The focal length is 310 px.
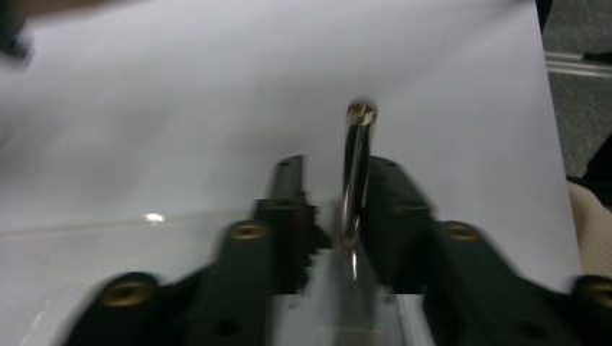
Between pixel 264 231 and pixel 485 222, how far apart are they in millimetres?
97

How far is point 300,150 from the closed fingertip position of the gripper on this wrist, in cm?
4.7

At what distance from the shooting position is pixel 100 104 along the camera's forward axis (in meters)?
0.190

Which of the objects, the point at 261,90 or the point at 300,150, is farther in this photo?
the point at 261,90

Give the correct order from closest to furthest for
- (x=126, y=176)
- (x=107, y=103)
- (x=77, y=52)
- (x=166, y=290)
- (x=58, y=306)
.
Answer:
(x=166, y=290) < (x=58, y=306) < (x=126, y=176) < (x=107, y=103) < (x=77, y=52)

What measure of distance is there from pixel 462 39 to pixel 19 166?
0.262m

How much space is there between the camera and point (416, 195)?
77 millimetres

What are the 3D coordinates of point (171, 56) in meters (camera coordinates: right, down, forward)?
(-0.088, -0.077, 0.206)

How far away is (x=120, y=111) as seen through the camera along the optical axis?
185mm

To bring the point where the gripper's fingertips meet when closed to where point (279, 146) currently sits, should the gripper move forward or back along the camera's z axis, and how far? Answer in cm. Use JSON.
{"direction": "forward", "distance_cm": 4.5}

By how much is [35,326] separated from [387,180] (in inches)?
5.74

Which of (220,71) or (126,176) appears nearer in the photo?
(126,176)

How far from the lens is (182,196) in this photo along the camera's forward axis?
0.148 meters

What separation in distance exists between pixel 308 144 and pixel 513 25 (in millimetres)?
149

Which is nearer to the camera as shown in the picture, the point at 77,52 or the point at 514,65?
the point at 514,65

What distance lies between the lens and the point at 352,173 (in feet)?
0.285

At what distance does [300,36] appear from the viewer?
201mm

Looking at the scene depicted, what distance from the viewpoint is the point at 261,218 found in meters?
0.080

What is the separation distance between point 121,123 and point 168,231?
81 millimetres

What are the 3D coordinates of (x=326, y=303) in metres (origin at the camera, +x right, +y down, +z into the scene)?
(0.008, 0.045, 0.107)

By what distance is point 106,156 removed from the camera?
167 mm

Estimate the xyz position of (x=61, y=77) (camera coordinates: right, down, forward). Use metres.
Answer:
(-0.164, -0.064, 0.209)

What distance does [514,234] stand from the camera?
0.121 metres

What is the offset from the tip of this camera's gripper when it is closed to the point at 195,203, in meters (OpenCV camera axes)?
(-0.061, 0.008, 0.033)

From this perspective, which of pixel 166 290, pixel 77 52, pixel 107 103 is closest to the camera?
pixel 166 290

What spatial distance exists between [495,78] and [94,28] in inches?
10.98

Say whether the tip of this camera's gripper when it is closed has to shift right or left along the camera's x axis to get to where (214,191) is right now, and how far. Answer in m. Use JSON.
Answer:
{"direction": "left", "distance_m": 0.053}
